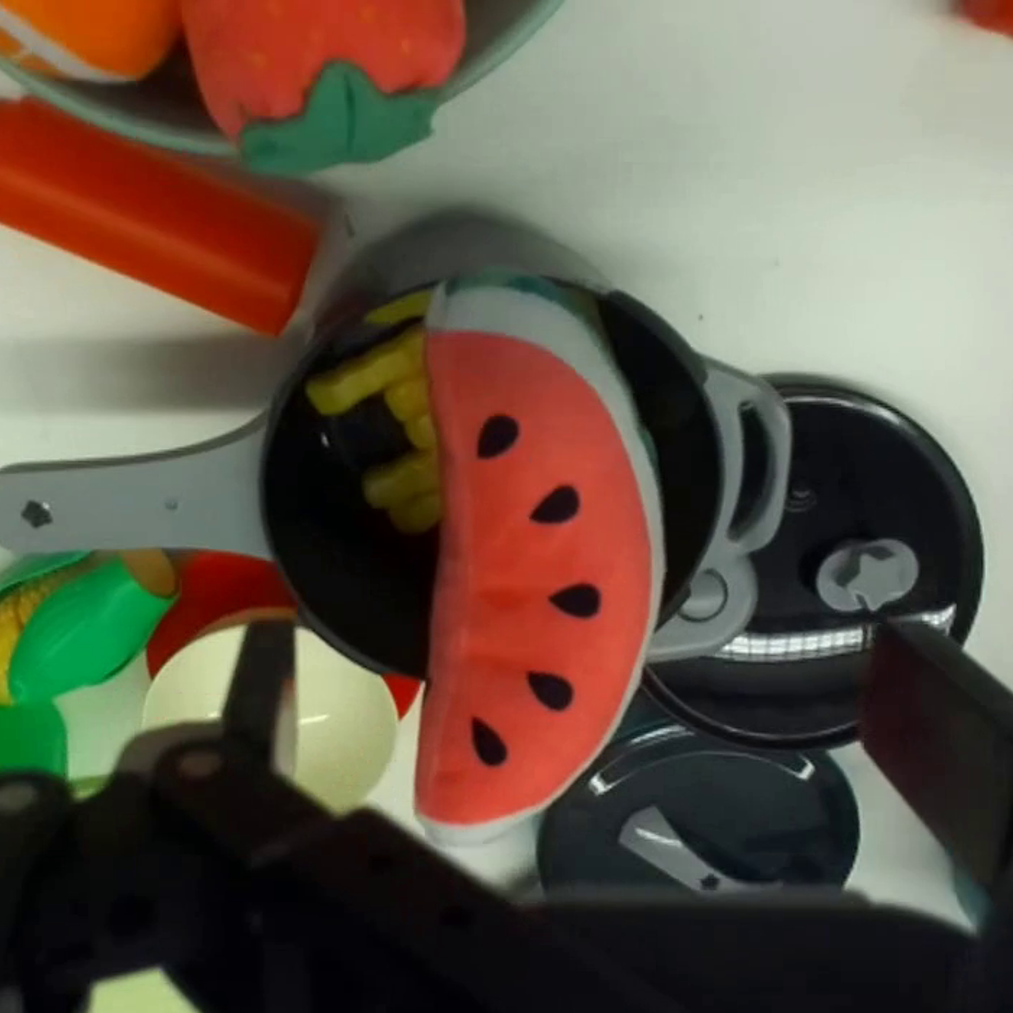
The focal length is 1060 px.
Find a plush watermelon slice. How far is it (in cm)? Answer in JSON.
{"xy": [549, 536], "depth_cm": 21.3}
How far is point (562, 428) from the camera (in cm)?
21.3
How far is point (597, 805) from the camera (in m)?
0.367
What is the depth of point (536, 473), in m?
0.213
